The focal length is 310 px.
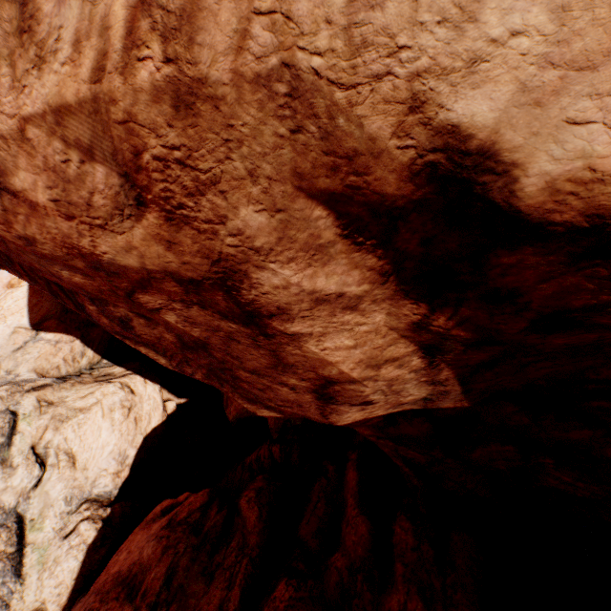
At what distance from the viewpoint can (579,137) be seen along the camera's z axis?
50.6 inches

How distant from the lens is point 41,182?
1.99 metres

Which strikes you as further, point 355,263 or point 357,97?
point 355,263

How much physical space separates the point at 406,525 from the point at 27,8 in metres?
9.02

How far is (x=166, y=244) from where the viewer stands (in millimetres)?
2146

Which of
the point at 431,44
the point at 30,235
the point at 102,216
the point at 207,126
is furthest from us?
the point at 30,235

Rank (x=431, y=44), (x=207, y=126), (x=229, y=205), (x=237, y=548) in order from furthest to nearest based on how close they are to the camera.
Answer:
(x=237, y=548), (x=229, y=205), (x=207, y=126), (x=431, y=44)

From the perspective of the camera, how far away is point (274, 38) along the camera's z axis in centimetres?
130

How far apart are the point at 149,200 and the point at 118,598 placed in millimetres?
8655

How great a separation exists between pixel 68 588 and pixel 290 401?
29.1ft

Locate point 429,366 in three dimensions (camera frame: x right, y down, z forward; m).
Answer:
(1.27, 0.62, 3.15)

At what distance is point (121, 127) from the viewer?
62.6 inches

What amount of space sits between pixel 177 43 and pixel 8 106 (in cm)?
123

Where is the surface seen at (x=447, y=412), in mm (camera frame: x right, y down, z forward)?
(1989, 1507, 4285)

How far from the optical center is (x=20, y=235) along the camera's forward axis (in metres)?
2.45

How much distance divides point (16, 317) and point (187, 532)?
882cm

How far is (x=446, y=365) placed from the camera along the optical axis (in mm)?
3178

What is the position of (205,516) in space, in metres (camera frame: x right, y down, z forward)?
(-2.48, 5.26, 7.60)

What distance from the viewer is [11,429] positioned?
8.73 metres

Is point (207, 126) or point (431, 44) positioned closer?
point (431, 44)

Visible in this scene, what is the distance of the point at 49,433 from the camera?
938cm

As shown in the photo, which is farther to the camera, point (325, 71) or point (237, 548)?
point (237, 548)

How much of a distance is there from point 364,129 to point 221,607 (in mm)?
8390
